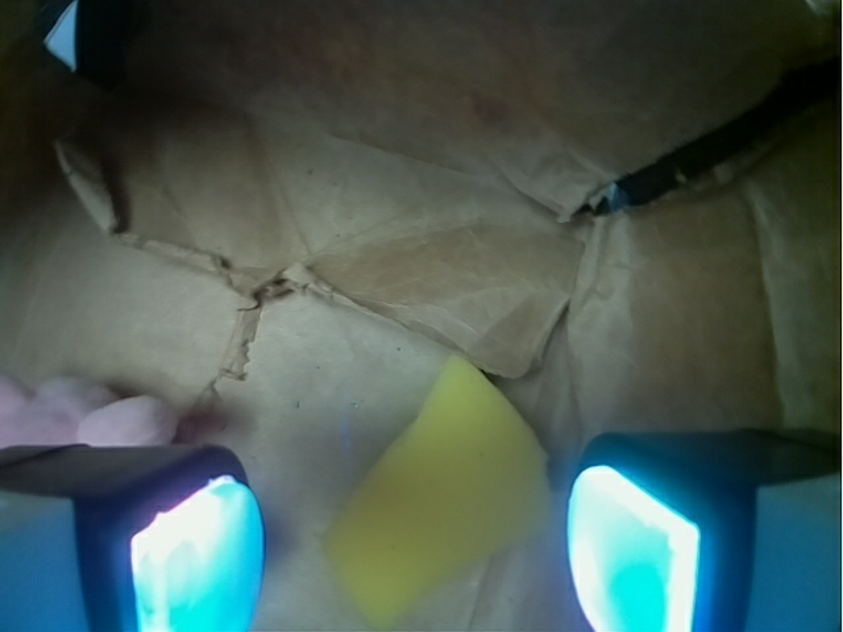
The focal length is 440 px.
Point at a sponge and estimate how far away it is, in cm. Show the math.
Location: (440, 506)
Edge pixels: (376, 462), (500, 550)
Span in the image = sqrt((500 - 376)**2 + (550 - 462)**2) = 152 px
Actual span ~ 3.3 cm
Depth = focal length * actual span / span in the image = 440 * 3.3 / 152 = 9.6 cm
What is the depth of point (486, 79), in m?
0.110
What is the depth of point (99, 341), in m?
0.125
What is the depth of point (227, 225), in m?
0.123
